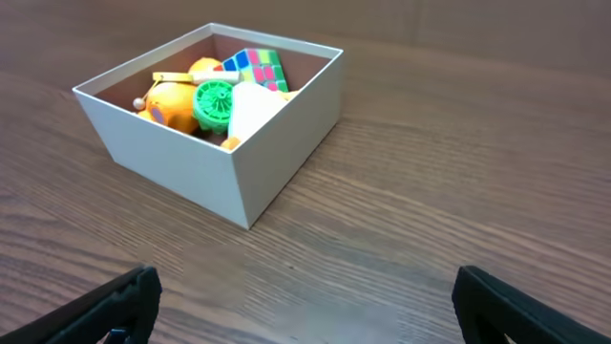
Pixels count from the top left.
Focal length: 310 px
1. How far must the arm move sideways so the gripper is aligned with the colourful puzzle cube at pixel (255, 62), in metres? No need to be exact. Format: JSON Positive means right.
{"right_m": -0.06}
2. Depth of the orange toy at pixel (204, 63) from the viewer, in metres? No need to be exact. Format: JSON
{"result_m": 0.37}
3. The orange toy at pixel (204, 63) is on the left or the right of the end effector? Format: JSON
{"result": "left"}
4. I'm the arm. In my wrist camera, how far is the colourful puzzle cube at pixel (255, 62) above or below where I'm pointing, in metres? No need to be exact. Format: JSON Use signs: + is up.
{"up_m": 0.04}
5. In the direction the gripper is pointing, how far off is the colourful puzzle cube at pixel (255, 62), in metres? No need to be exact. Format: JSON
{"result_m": 0.30}
